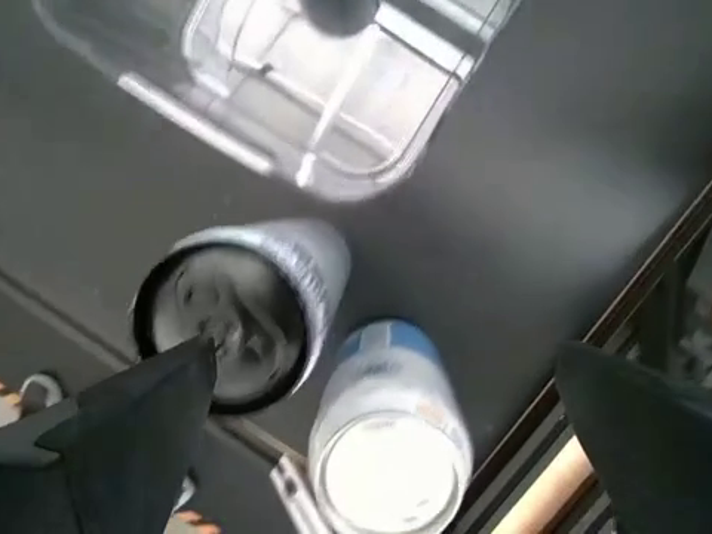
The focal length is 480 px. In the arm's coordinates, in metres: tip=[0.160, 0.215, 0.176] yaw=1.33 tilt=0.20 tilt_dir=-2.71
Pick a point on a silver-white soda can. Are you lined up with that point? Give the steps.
Silver-white soda can: at (390, 442)
Going straight down, the gripper lands at: (398, 237)
Error right in the image ~ 0.001 m
Error up in the image ~ -0.059 m
Image right, in the arm's axes = (cos(yaw), sin(yaw)) = (cos(1.33), sin(1.33)) = (0.238, 0.971)
Image up, in the arm's axes = (-sin(yaw), cos(yaw)) = (-0.971, 0.238)
Move = error right * image right + error up * image up = 0.001 * (0.238, 0.971) + (-0.059) * (-0.971, 0.238) = (0.058, -0.013) m
New position = tip + move = (0.160, 0.215) + (0.058, -0.013) = (0.218, 0.202) m
Distance to move = sqrt(0.058**2 + (-0.013)**2) = 0.059 m
Lined up (within 0.02 m)? 0.059 >= 0.02, so no
